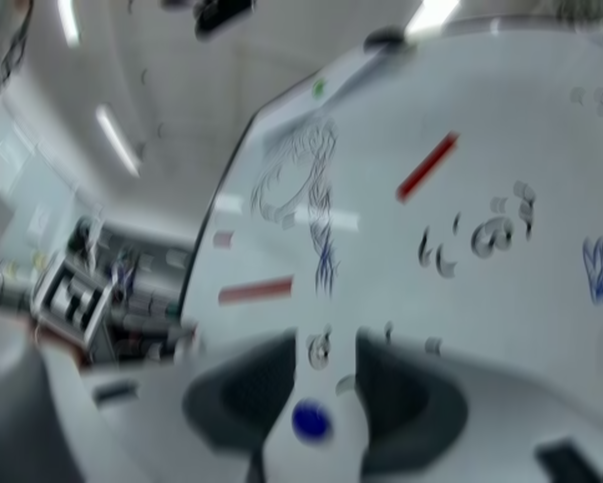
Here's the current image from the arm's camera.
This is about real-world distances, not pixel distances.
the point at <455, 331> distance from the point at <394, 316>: 1.6 in.
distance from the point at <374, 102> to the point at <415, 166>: 5.7 in.
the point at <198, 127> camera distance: 110.1 in.
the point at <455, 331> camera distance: 3.3 in.
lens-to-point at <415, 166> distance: 5.5 in.
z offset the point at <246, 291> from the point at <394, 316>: 4.1 in.
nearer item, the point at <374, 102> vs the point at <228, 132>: The point at <374, 102>.
